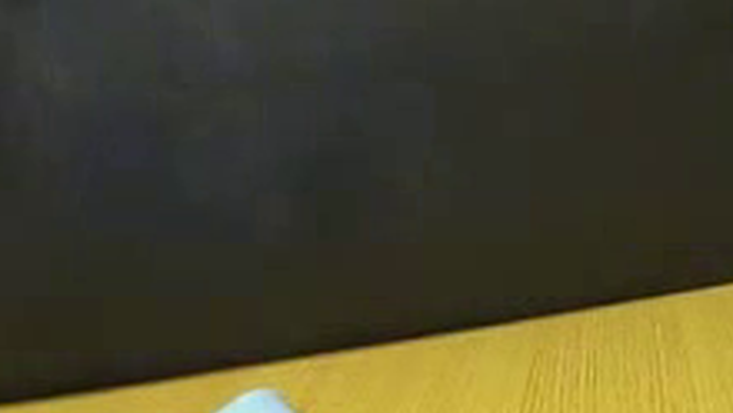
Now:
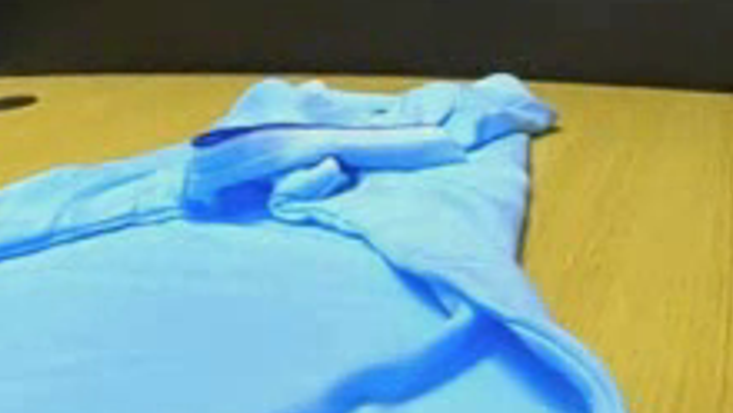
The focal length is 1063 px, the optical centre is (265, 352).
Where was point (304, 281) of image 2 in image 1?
out of view
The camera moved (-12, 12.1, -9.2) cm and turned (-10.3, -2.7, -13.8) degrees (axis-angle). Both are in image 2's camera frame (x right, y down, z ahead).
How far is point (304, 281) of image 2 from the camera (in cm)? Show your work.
Match in image 1: out of view, so can't triangulate
Depth ≈ 36.0 cm
